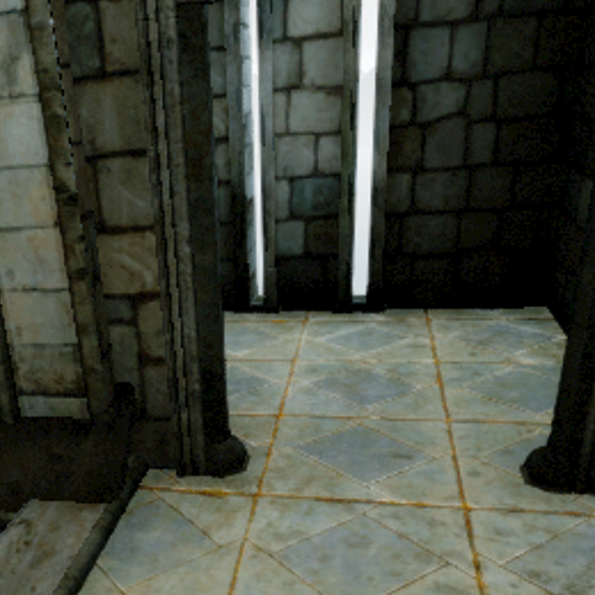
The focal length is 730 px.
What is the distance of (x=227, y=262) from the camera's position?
285 inches

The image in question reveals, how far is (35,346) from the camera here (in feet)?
12.7

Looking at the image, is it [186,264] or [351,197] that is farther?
[351,197]

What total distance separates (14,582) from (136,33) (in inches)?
102

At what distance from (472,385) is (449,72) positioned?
2701 mm

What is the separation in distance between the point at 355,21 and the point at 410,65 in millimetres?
562

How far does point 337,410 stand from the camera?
16.5 feet

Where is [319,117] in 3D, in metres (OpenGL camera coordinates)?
(0.12, 1.46, -6.87)

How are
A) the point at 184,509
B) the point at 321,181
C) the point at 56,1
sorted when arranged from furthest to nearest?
the point at 321,181 > the point at 184,509 > the point at 56,1

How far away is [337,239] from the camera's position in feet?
23.4

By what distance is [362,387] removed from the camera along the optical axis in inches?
213

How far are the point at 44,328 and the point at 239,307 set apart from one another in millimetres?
3539

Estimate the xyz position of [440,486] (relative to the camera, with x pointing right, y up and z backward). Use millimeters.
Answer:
(758, -1036, -4049)

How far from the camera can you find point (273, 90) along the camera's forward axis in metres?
6.84

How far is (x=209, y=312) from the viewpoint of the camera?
397 centimetres

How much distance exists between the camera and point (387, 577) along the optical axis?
3.24 m

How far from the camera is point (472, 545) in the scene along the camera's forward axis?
11.5 feet

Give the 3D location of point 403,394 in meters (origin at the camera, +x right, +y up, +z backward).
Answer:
(0.71, -0.70, -5.28)

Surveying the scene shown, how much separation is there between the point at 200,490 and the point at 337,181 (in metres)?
3.74

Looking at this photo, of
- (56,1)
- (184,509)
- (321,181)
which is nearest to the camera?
(56,1)

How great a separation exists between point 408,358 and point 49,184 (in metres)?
3.29
